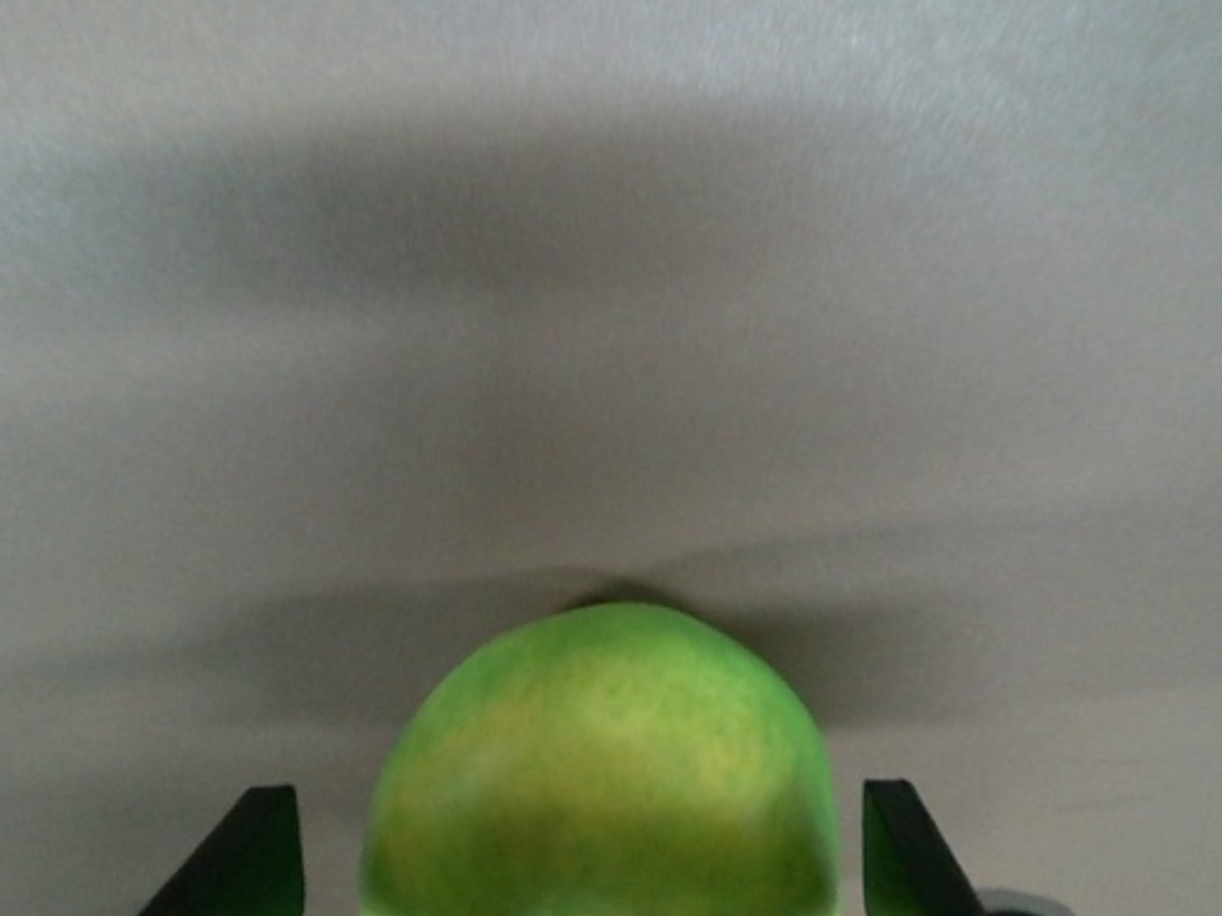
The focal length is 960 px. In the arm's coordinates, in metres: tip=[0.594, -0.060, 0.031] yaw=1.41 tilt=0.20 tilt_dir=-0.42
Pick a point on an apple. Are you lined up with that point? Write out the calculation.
Apple: pixel (598, 857)
Where the gripper would land: (582, 801)
Offset right in the picture ≈ 0.006 m
Offset up in the picture ≈ 0.012 m (measured parallel to the ground, though from here the point appears below the landing spot)
Picture right, in the arm's axes = (cos(yaw), sin(yaw)) = (cos(1.41), sin(1.41)) = (0.160, 0.987)
Picture up, in the arm's axes = (-sin(yaw), cos(yaw)) = (-0.987, 0.160)
Move = offset right × picture right + offset up × picture up = 0.006 × (0.160, 0.987) + 0.012 × (-0.987, 0.160) = (-0.011, 0.008) m
Goal = tip + move = (0.594, -0.060) + (-0.011, 0.008) = (0.583, -0.052) m
Distance to move = √((-0.011)² + 0.008²) = 0.014 m
Lined up (within 0.02 m)? 0.014 < 0.02, so yes
